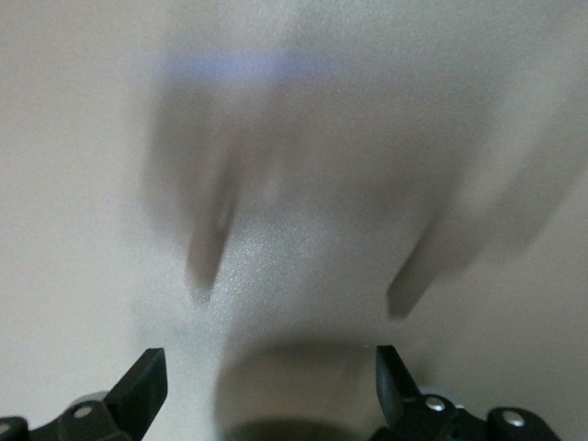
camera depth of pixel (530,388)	174 mm
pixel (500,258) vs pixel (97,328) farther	Pixel (97,328)
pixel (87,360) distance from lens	191 mm
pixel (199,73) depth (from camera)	122 mm
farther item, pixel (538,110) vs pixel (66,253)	Pixel (66,253)
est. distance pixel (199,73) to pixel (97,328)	138 mm
